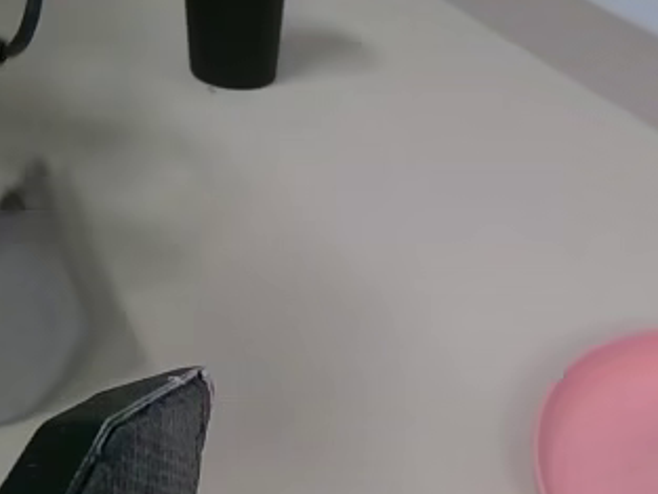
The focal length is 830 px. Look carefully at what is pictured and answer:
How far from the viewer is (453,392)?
13.44 inches

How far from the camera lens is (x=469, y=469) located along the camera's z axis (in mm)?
304

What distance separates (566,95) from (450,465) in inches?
17.37

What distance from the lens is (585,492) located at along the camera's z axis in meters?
0.289

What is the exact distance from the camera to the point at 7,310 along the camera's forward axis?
36.2cm

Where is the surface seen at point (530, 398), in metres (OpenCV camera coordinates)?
(0.086, 0.064, 0.343)

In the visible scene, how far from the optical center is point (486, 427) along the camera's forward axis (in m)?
0.324

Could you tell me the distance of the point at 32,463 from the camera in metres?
0.071

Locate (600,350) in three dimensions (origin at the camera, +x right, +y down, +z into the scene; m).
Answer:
(0.117, 0.044, 0.347)

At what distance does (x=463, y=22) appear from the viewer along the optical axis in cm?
80.7

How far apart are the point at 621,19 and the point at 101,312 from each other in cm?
69.7

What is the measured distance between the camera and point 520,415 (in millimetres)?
333

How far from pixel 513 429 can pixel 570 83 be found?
44.5cm

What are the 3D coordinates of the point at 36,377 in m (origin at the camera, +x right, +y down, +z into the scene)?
(-0.112, 0.051, 0.327)

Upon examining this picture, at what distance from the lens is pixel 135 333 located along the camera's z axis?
35.6 centimetres
